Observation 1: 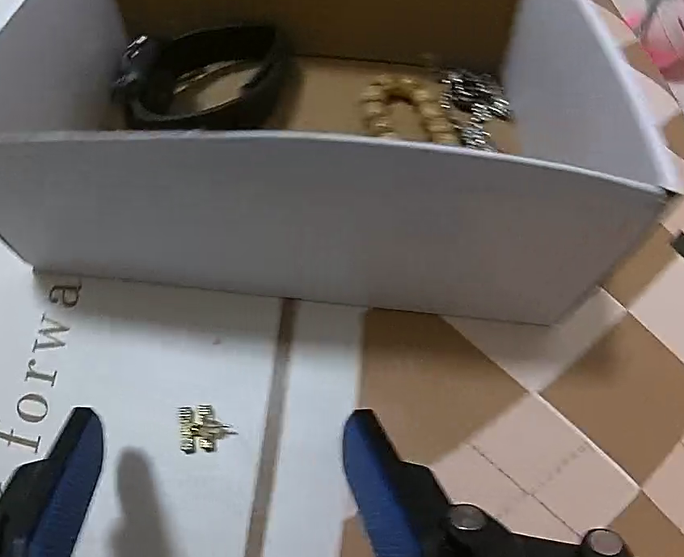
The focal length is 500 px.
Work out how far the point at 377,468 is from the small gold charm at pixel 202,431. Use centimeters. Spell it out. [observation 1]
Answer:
six centimetres
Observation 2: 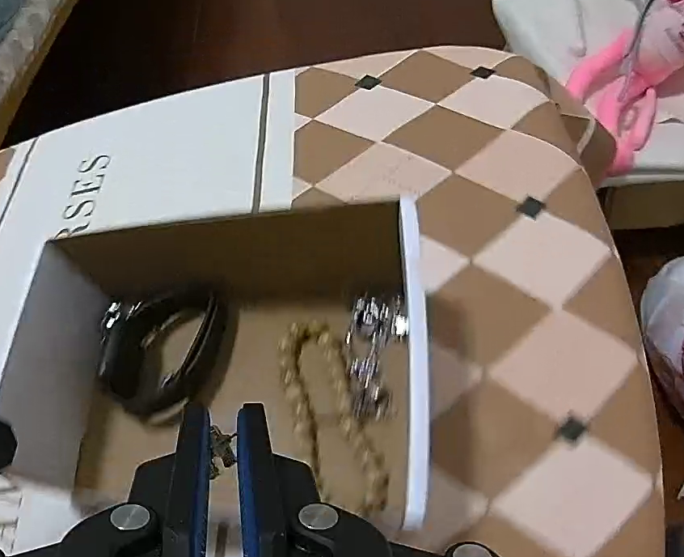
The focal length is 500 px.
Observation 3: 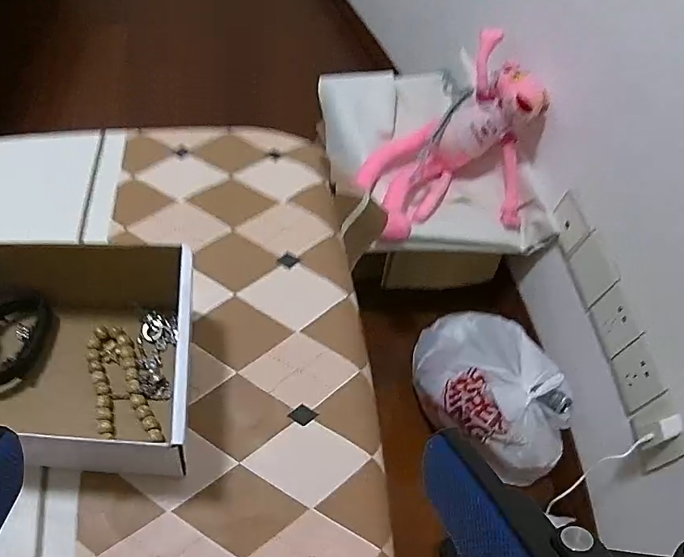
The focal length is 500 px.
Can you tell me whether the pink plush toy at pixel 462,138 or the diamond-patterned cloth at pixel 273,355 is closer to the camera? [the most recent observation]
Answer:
the diamond-patterned cloth
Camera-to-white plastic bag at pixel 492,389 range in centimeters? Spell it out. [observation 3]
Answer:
sixty-six centimetres
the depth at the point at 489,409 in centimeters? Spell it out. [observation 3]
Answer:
sixty-four centimetres
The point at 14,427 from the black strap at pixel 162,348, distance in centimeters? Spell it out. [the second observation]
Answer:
nine centimetres
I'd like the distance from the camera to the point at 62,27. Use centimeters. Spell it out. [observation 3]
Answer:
one hundred thirty-one centimetres
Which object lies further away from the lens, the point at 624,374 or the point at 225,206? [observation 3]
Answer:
the point at 624,374
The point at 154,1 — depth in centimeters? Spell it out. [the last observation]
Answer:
one hundred fifty centimetres
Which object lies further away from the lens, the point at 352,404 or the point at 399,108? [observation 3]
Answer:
the point at 399,108
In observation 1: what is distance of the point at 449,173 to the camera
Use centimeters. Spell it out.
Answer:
nine centimetres
